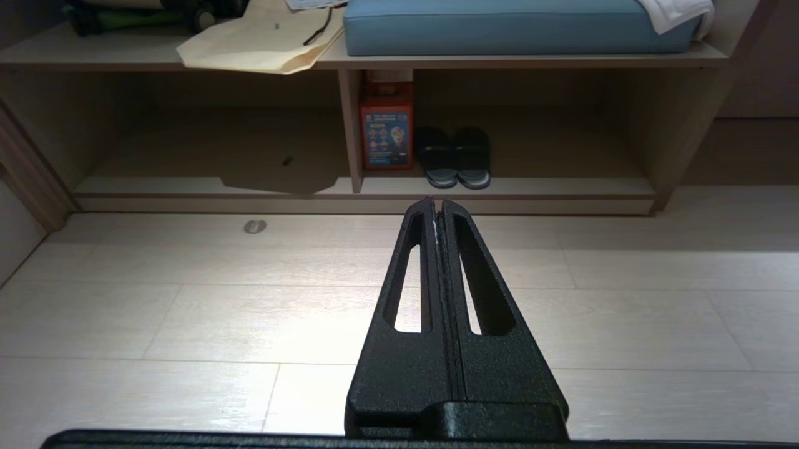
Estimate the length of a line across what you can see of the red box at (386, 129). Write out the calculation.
Physical size ≈ 23.0 cm
Edge pixels: (386, 83), (386, 169)
Size in the image = 169 - 83 = 86 px
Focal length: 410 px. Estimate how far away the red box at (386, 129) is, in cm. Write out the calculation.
Depth = focal length × physical size / size in the image = 410 × 23.0 / 86 = 109.7 cm
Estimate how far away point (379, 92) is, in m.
1.076
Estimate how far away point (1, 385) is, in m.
0.776
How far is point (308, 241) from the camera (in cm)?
105.2
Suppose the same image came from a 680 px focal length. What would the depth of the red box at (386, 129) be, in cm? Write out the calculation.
Depth = focal length × physical size / size in the image = 680 × 23.0 / 86 = 181.9 cm
